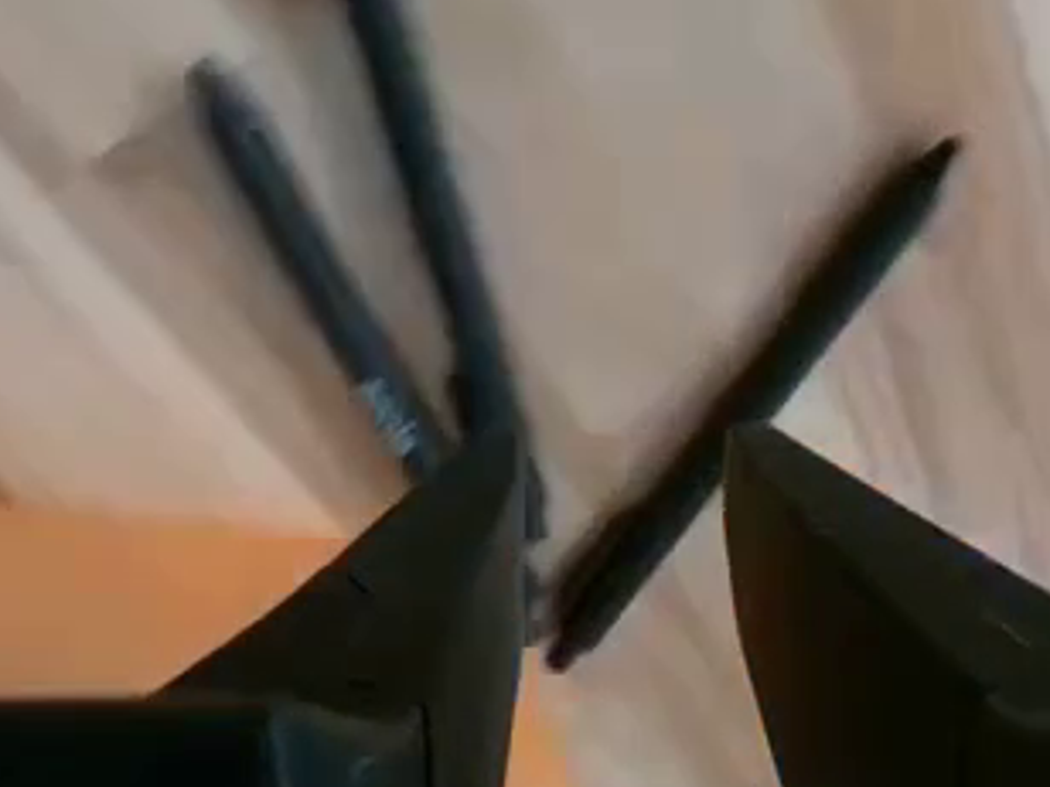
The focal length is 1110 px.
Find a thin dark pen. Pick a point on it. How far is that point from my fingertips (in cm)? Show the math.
Where the fingertips would meet: pixel (632, 471), depth ≈ 10.9 cm
Thin dark pen: pixel (642, 533), depth ≈ 24.7 cm
Forward = object depth - fingertip depth = 24.7 - 10.9 = 13.8 cm
Right of the fingertips ≈ 1.6 cm
Down from the fingertips ≈ 3.7 cm
Distance = √(forward² + right² + down²) = √(13.8² + 1.6² + 3.7²) = 14.4 cm
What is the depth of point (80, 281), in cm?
19.4
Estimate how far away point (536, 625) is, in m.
0.255
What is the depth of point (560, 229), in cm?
21.1
